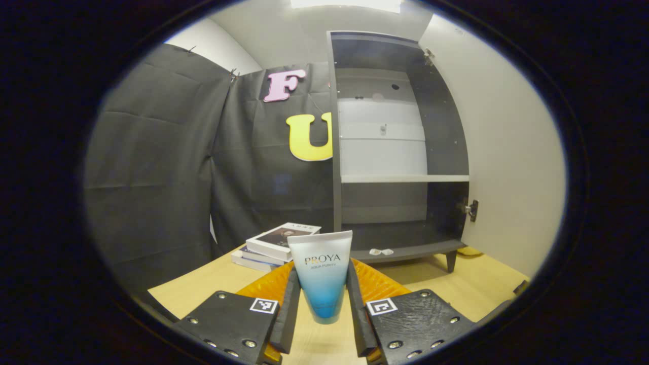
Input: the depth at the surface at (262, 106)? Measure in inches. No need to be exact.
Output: 39 inches
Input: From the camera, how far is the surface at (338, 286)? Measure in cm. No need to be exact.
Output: 11 centimetres
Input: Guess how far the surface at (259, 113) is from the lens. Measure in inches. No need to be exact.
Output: 39 inches
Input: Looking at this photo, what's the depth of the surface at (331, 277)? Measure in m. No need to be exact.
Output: 0.11 metres
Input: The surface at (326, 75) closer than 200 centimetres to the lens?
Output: yes
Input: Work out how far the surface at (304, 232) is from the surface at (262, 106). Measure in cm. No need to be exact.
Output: 100 centimetres
